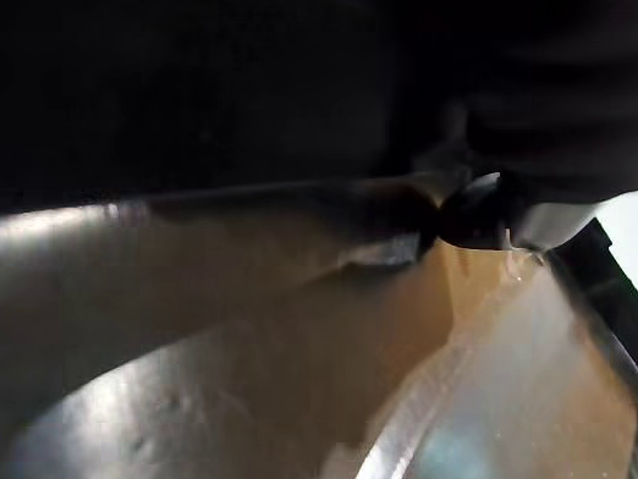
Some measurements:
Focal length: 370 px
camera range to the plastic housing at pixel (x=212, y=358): 7 cm.
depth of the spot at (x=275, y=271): 9 cm.
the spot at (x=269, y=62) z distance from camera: 8 cm.
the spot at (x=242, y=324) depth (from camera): 8 cm.
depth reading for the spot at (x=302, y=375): 8 cm.
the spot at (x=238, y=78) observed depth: 8 cm.
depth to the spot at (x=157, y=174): 7 cm.
